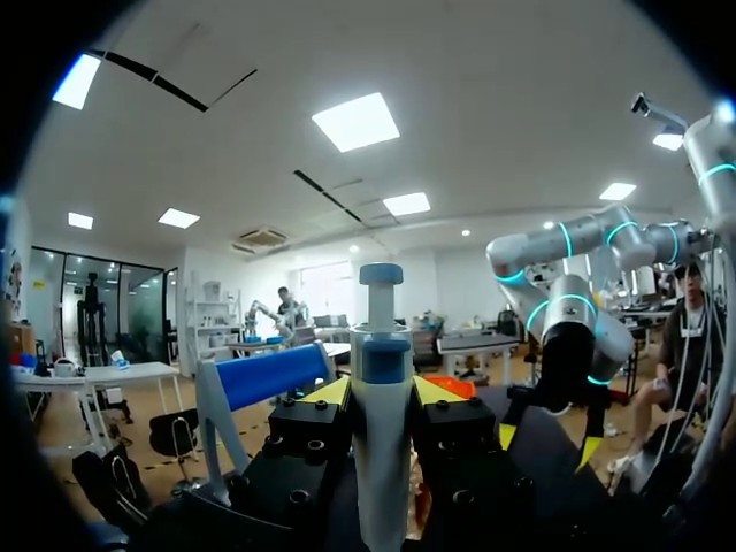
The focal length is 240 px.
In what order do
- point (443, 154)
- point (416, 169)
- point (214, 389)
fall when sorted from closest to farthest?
1. point (214, 389)
2. point (443, 154)
3. point (416, 169)

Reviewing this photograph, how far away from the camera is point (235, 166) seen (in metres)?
1.973

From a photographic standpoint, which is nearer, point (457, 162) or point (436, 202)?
point (457, 162)

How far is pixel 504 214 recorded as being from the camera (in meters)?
3.721

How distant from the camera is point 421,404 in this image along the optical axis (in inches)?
3.18

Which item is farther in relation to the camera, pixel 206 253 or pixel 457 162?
pixel 206 253

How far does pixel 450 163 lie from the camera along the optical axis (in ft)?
8.033

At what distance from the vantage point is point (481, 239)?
5.053 meters

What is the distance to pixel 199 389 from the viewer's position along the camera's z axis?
0.228 metres

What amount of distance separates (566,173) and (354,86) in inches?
112.86

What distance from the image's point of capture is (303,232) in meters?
4.193

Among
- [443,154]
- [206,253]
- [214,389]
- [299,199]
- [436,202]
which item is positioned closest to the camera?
[214,389]

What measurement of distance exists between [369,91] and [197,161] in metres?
1.785

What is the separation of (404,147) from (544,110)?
4.842ft

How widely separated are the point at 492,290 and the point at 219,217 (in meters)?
5.526

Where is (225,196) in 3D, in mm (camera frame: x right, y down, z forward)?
(-1944, -1163, 2470)

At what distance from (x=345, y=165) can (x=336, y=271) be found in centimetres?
408.4

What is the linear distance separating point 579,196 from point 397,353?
180.89 inches

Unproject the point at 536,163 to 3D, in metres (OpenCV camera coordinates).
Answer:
(1.914, -1.531, 2.266)

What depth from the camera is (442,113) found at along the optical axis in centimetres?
165.1

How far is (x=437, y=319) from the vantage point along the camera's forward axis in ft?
14.141

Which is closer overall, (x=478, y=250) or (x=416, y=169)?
(x=416, y=169)

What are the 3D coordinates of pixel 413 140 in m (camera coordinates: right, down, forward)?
(0.318, -1.430, 2.046)
